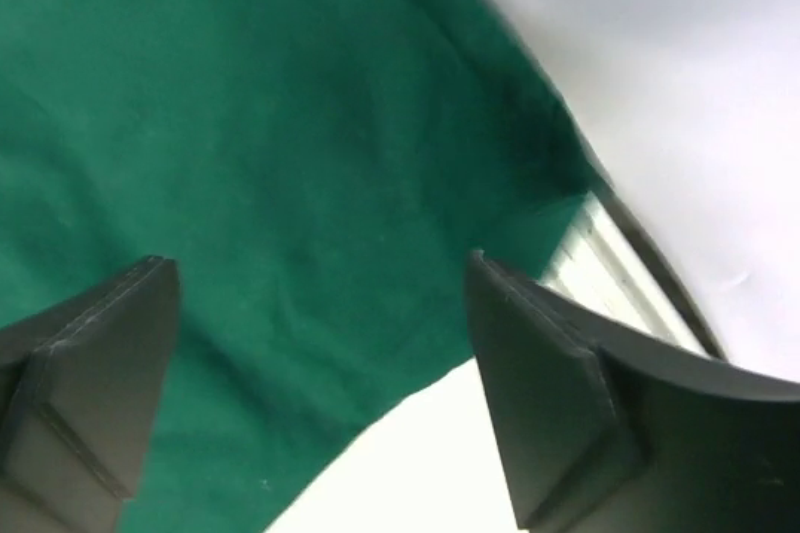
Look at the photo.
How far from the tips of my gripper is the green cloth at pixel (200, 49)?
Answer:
13.0 cm
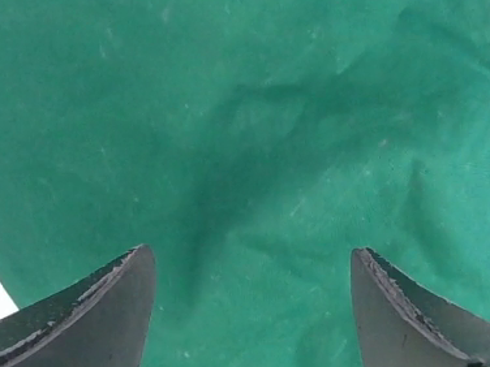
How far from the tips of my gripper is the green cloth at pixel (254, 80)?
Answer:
14.3 cm
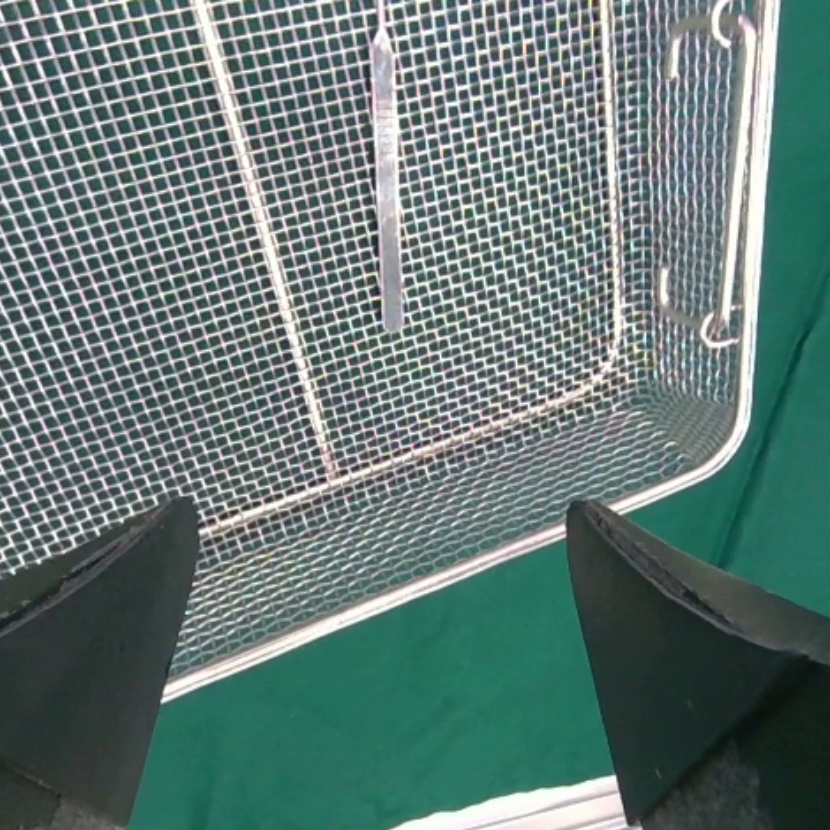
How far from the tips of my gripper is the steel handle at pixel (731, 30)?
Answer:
20.1 cm
